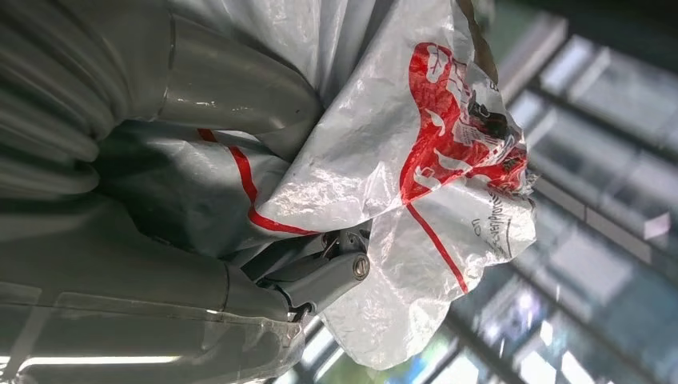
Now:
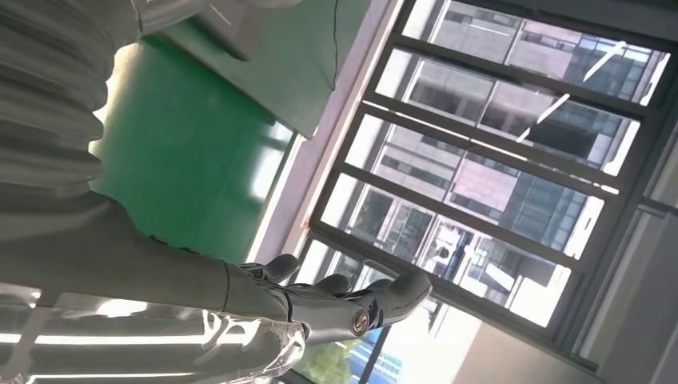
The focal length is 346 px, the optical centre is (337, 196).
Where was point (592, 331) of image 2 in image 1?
out of view
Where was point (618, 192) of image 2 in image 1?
out of view
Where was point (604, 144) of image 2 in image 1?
out of view
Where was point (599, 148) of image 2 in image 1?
out of view
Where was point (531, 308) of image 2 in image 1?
out of view
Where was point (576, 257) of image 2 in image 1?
out of view
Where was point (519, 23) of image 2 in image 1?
out of view
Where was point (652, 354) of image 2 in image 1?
out of view
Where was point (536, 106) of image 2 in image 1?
out of view
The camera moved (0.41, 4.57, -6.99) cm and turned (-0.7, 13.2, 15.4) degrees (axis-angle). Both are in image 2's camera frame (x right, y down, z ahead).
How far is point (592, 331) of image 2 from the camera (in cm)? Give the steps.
Same point in image 1: out of view, so can't triangulate
Depth: about 226.5 cm
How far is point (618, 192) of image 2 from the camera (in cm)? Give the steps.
Same point in image 1: out of view, so can't triangulate
Depth: about 236.9 cm
